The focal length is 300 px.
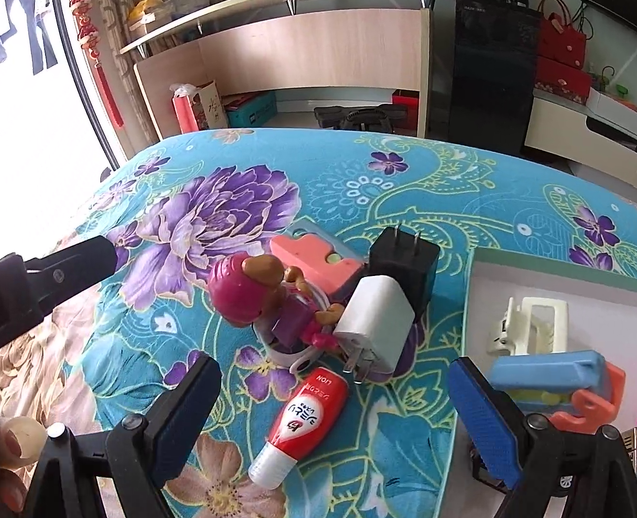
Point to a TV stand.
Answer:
(624, 157)

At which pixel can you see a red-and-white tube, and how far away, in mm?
[303,424], 135 mm

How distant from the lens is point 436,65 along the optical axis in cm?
108.7

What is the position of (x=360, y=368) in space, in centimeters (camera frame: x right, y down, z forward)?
(2.4, 6.3, 16.2)

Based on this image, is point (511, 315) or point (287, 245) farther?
point (287, 245)

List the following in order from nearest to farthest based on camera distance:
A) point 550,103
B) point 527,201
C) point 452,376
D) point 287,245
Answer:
point 452,376
point 287,245
point 527,201
point 550,103

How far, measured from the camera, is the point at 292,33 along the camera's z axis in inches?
43.41

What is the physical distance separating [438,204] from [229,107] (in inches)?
56.92

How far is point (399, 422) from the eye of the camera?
14.4 cm

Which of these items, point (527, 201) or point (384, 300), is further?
point (527, 201)

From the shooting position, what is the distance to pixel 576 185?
0.254 m

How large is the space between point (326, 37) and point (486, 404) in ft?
4.787

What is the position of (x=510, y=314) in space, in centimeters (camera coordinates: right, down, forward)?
(10.8, 3.0, 13.9)

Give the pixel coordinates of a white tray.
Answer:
(589,283)

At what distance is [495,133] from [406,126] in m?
0.404

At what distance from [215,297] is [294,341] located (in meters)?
0.049

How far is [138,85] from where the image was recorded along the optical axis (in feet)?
3.510

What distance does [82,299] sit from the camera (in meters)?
0.237

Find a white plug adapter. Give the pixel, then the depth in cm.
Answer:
(376, 323), 14.9 cm

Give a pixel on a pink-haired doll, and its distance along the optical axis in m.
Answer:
[260,302], 0.145 m

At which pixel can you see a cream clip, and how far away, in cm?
(531,327), 14.1 cm

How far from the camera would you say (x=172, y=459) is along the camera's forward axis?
0.062 meters

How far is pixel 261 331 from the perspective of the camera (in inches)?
6.64
